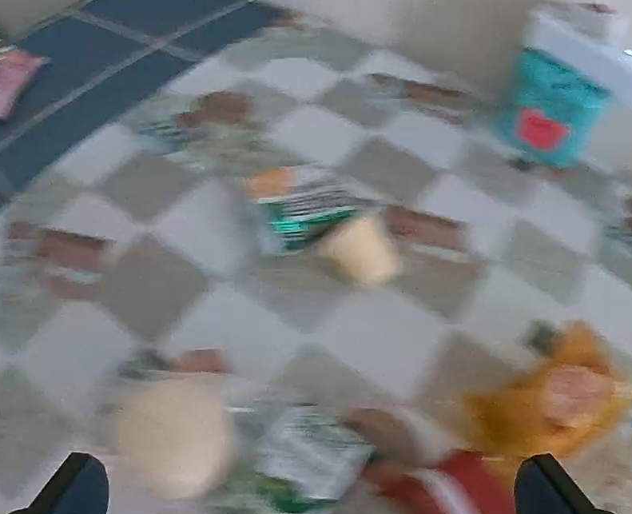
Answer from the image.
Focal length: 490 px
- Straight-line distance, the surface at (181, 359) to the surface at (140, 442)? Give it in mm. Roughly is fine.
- Roughly 72 mm.
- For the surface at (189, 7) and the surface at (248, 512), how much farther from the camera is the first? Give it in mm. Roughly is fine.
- Roughly 330 mm.
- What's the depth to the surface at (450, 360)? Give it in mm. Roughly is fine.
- Roughly 274 mm.
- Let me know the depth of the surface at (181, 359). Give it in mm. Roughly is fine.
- Roughly 260 mm.
